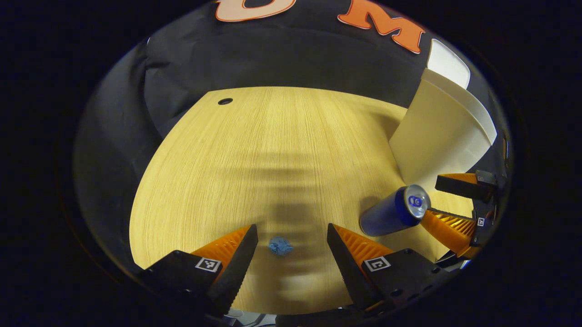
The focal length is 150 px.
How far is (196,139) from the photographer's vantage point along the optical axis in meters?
0.27

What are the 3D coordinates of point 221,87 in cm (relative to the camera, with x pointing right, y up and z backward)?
(-25.6, 33.2, -41.6)

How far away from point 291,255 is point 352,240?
0.09 m

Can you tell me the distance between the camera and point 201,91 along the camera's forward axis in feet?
1.30

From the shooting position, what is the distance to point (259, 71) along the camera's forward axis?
381 millimetres

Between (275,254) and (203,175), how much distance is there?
17.9 cm

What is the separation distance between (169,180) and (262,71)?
0.45 metres

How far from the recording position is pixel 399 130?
258 millimetres

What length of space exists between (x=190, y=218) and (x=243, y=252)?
0.442ft

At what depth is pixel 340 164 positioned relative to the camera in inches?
9.79

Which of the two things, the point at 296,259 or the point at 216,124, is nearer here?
the point at 296,259

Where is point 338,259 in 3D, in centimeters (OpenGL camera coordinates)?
(4.1, -9.1, -9.8)

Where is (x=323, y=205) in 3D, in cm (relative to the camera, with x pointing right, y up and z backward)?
(4.8, -6.2, -20.1)

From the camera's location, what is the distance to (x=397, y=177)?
0.785ft

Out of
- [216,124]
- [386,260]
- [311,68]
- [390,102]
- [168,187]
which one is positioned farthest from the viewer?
[390,102]

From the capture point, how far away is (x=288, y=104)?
363 millimetres

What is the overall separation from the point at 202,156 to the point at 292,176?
0.18 meters

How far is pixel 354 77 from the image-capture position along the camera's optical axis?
1.280 ft

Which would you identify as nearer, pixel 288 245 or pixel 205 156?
pixel 288 245

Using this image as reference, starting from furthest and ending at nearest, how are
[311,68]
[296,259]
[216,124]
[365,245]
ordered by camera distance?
[311,68], [216,124], [296,259], [365,245]

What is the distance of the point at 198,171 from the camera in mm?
219

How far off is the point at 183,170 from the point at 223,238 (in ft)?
0.62

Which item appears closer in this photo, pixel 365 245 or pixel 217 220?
pixel 365 245
